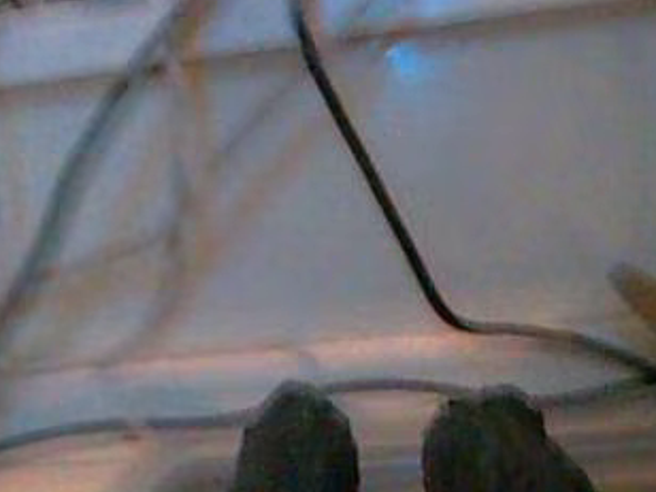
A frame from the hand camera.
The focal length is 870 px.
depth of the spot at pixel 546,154 Roughly 43.4 cm.
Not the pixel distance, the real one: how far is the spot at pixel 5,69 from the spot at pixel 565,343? Roughly 32.6 cm.
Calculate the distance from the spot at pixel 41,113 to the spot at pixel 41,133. Roughly 1.0 cm.
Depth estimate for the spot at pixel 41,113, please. Roughly 45.9 cm.
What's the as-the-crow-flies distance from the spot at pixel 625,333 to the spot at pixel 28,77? Roughly 33.7 cm.
